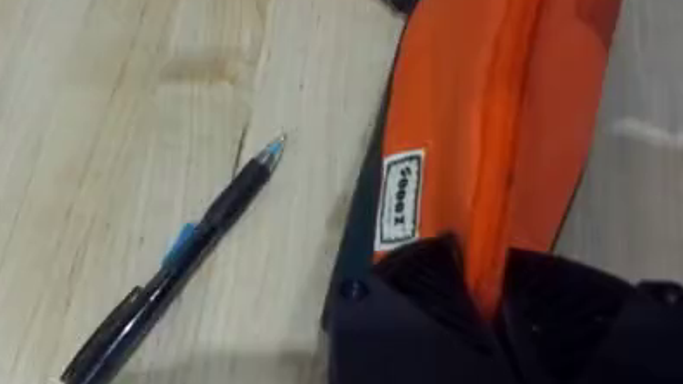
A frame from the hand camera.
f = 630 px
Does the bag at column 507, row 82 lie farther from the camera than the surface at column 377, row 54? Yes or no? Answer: No.
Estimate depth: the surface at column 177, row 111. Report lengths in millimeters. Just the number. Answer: 295
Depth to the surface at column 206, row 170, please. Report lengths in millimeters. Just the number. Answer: 284
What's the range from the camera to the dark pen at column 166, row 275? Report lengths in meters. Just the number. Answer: 0.257
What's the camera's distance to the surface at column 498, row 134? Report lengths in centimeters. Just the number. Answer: 18.6
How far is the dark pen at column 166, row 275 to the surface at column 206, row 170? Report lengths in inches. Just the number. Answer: 2.1
